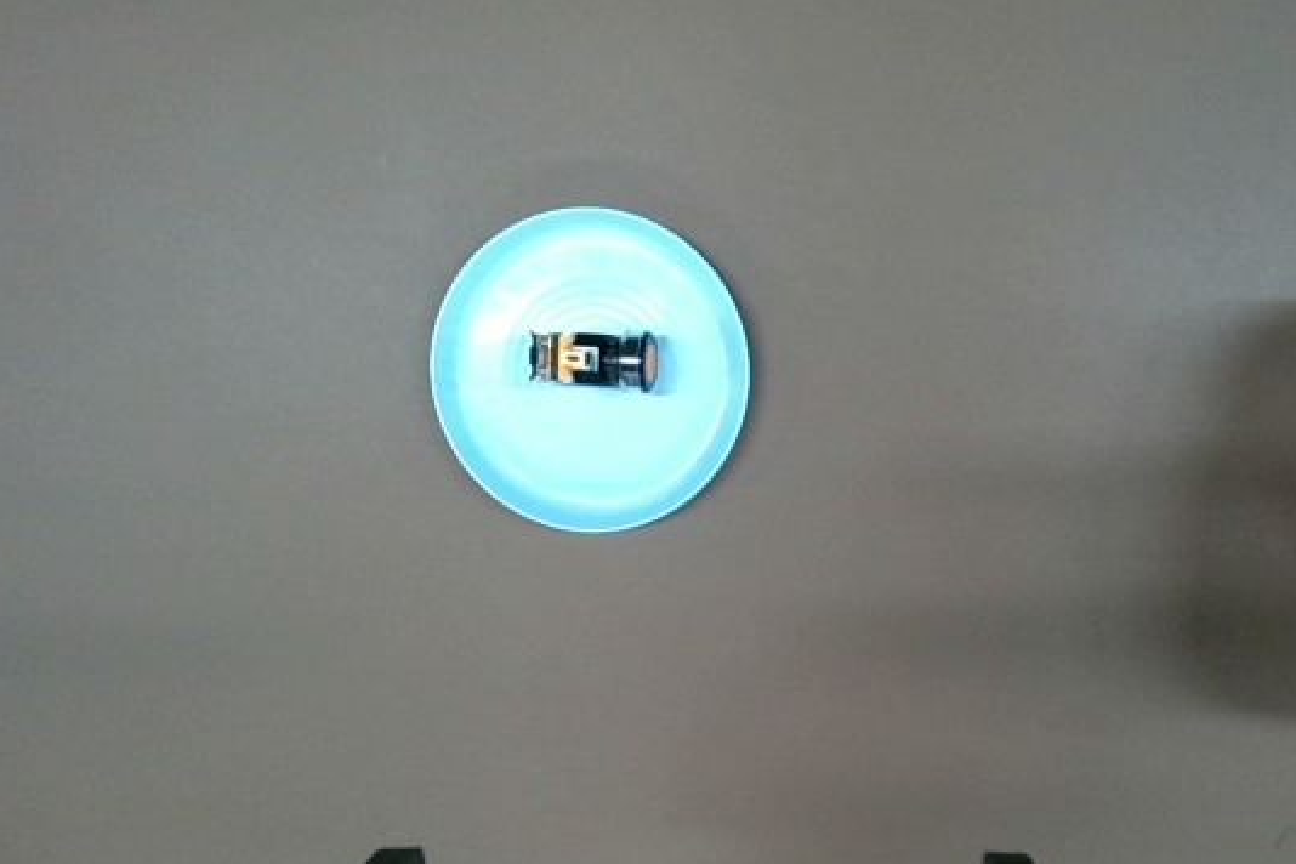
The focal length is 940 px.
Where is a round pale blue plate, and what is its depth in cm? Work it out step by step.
Location: (573, 455)
Endpoints: (589, 209), (589, 530)
Apparent span = 530 - 209 = 321 px
Physical span ~ 18.5 cm
Depth = focal length * physical span / apparent span = 940 * 18.5 / 321 = 54.2 cm
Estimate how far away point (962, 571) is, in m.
0.579
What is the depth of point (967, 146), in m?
0.536
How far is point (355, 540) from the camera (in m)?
0.582
